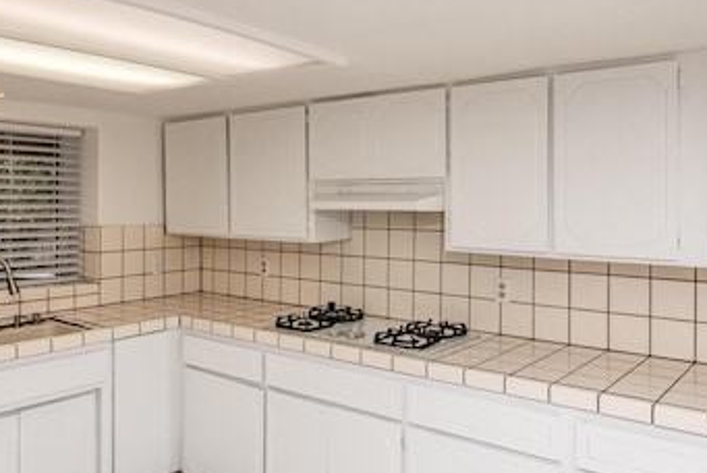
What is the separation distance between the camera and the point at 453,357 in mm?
2559

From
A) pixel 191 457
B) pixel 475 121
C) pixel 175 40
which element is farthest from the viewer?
pixel 191 457

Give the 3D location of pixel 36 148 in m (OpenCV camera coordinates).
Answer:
(-1.69, -0.47, 3.51)

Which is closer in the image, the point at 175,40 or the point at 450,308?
the point at 175,40

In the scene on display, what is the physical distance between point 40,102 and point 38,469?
1.75 m

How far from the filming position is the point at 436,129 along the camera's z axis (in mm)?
2817

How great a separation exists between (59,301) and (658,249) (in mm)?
2803

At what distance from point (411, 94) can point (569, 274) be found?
3.22 feet

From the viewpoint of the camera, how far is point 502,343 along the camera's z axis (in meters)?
2.81

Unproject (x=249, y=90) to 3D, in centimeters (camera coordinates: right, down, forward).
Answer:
(-46, -63, 296)

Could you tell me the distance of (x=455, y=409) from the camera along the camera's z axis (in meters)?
2.41

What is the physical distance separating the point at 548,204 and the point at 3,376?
2.25 meters

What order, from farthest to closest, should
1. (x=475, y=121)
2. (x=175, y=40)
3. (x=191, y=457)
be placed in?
(x=191, y=457)
(x=475, y=121)
(x=175, y=40)

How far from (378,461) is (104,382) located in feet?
4.38

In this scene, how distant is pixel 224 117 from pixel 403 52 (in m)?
1.54

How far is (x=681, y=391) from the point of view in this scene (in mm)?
2157

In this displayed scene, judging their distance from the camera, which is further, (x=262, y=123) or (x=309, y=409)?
(x=262, y=123)

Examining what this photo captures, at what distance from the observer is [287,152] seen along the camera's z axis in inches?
131

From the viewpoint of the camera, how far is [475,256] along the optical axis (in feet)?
9.98

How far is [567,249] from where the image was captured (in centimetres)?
251

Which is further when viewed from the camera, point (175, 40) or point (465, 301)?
point (465, 301)

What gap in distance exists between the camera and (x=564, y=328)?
2.81 m

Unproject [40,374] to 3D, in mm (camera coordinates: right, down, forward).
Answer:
(-1342, 591, 2763)
